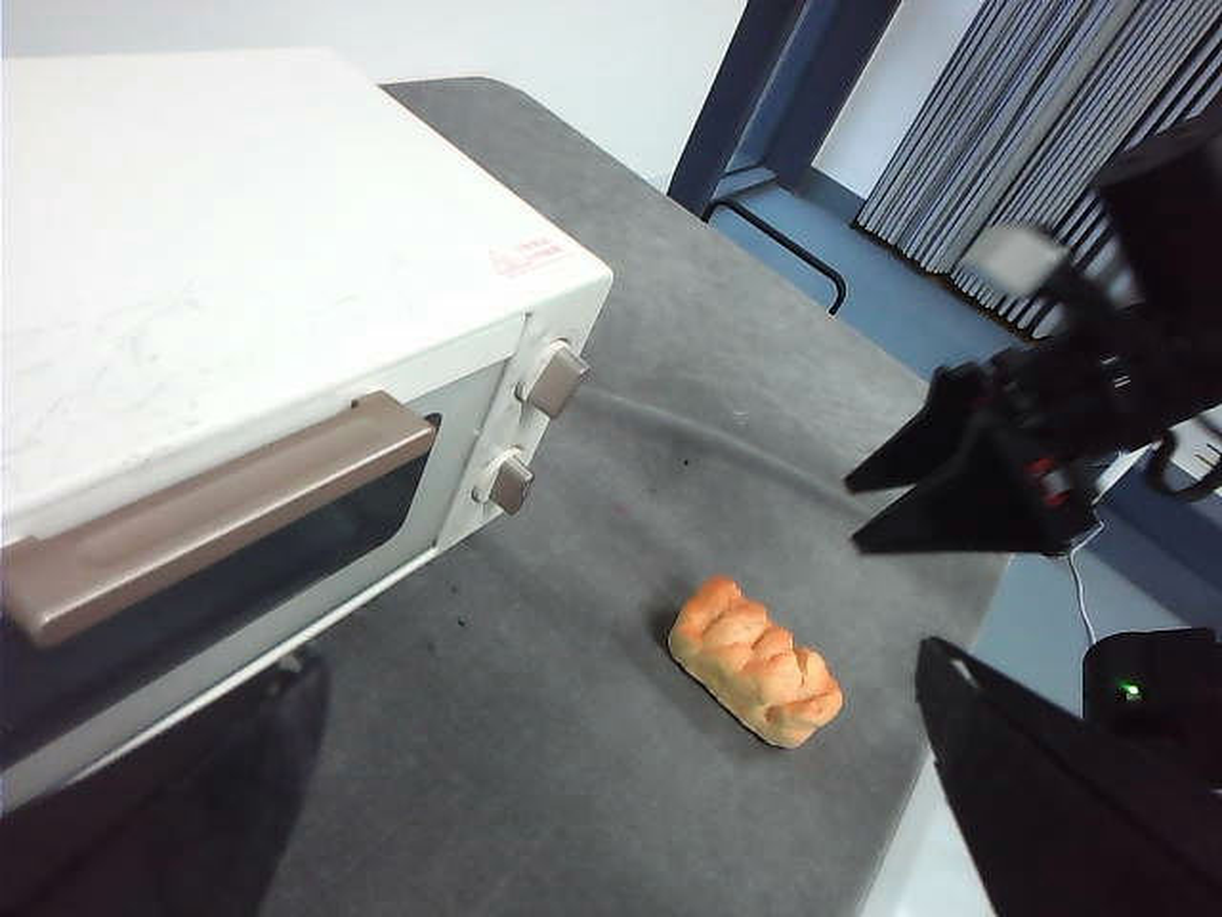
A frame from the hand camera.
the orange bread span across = 5.8 centimetres.
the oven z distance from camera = 29.7 centimetres.
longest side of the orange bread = 10.2 centimetres.
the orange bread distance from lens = 49.2 centimetres.
